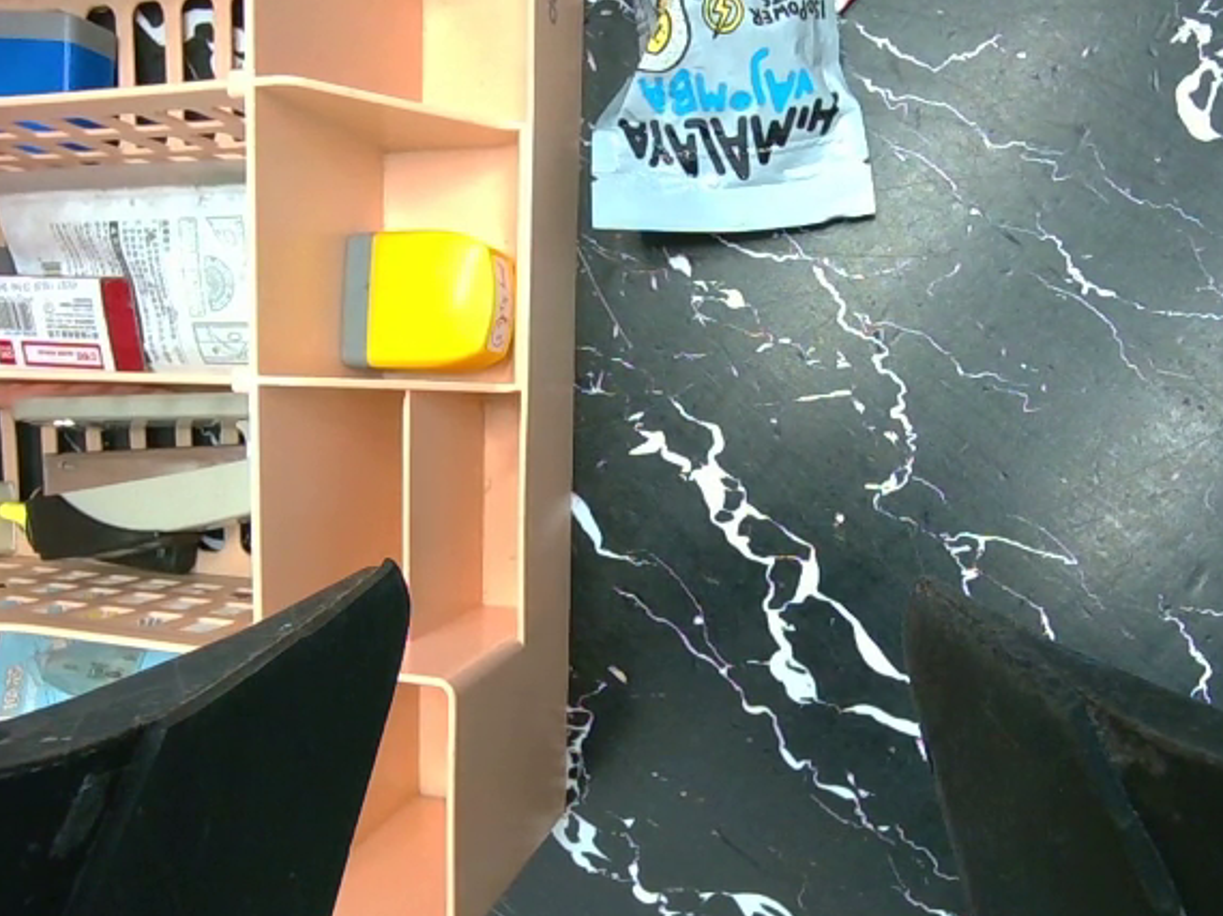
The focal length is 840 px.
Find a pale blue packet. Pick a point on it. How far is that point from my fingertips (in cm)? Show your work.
Where the fingertips would meet: at (649, 593), depth ≈ 14.9 cm
Pale blue packet: at (734, 131), depth ≈ 26.2 cm
Forward = object depth − fingertip depth = 26.2 − 14.9 = 11.3 cm
Right of the fingertips ≈ 2.5 cm
Down from the fingertips ≈ -13.0 cm
Straight-line distance = √(forward² + right² + down²) = √(11.3² + 2.5² + (-13.0)²) = 17.4 cm
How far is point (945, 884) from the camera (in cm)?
28.4
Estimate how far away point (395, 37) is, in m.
0.285
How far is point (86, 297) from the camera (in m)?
0.314
